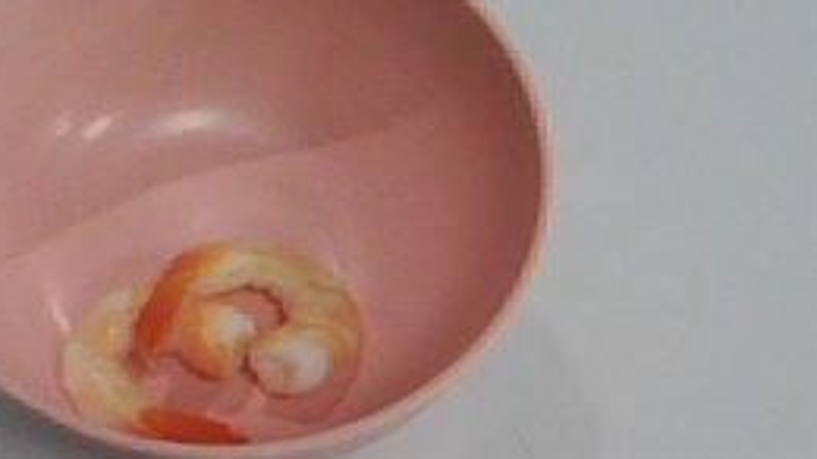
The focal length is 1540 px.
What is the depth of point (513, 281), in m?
0.295
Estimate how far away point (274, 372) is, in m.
0.328
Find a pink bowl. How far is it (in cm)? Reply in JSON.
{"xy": [180, 73], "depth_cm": 36.1}
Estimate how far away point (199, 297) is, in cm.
33.5
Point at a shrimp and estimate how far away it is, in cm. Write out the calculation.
Position in the image: (193, 322)
Edges: (148, 290), (362, 341)
Apparent span = √((362 - 148)² + (341 - 290)²) = 220 px
Real span ≈ 4.8 cm
Distance = focal length × real span / apparent span = 1540 × 4.8 / 220 = 33.6 cm
